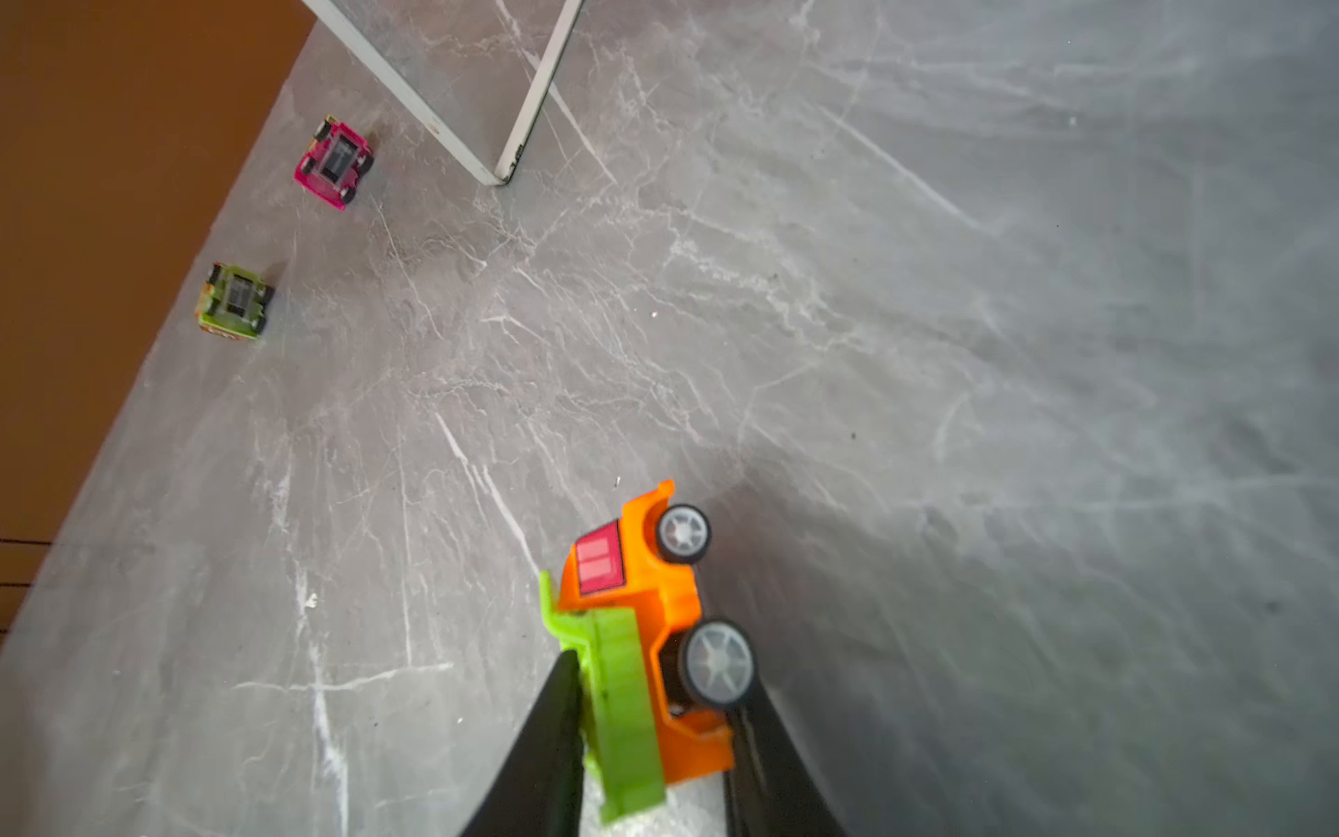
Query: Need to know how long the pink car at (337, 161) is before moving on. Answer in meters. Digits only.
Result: 0.044
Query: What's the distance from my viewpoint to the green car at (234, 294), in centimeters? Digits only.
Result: 30.7
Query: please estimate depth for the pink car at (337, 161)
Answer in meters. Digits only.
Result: 0.301
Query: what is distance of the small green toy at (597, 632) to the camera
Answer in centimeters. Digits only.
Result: 8.1
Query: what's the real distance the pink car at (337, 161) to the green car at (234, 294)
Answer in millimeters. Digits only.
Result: 106
